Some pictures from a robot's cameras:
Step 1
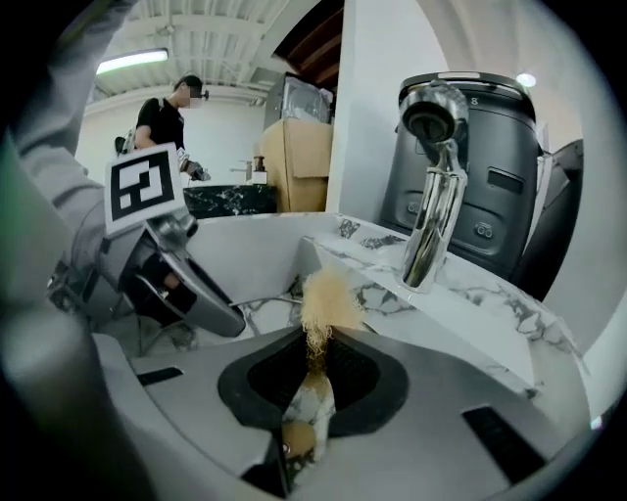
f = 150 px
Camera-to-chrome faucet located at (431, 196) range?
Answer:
About 12.6 centimeters
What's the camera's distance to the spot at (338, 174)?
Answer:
About 62.1 centimeters
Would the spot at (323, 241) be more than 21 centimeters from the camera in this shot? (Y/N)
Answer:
Y
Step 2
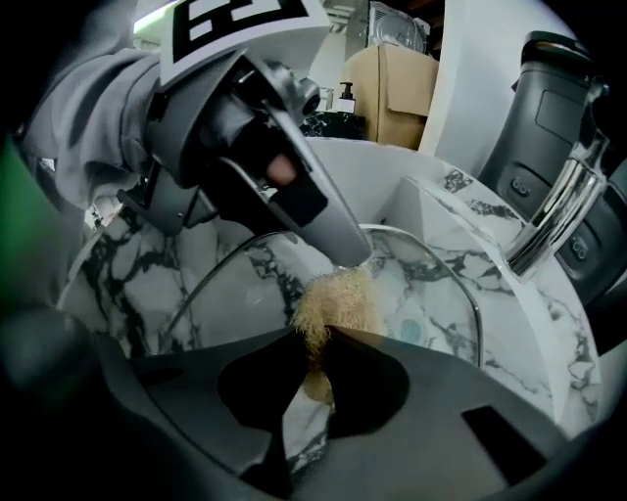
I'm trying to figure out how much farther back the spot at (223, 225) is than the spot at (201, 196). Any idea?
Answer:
About 15.3 centimeters
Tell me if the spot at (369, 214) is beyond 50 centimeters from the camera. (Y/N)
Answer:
N
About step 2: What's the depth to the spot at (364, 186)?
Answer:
About 21.8 centimeters
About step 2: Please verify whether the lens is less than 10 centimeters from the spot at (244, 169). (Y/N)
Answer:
Y
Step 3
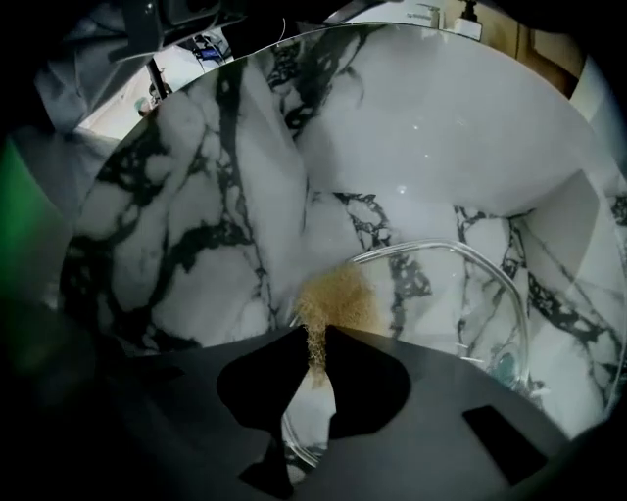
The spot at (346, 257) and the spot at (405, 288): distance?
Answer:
About 6.9 centimeters
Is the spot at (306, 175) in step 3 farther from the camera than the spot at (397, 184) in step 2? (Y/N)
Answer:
N
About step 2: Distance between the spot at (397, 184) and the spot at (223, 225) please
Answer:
About 30.3 centimeters
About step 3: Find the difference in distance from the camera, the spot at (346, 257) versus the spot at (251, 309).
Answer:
About 5.6 centimeters
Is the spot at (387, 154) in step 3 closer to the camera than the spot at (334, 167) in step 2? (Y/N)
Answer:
Y
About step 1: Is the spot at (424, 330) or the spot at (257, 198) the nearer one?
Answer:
The spot at (424, 330)
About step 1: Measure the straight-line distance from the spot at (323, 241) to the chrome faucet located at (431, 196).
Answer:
About 18.5 centimeters
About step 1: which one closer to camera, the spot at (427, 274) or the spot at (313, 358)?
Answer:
The spot at (313, 358)
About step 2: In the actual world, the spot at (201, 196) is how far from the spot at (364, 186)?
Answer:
About 21.9 centimeters
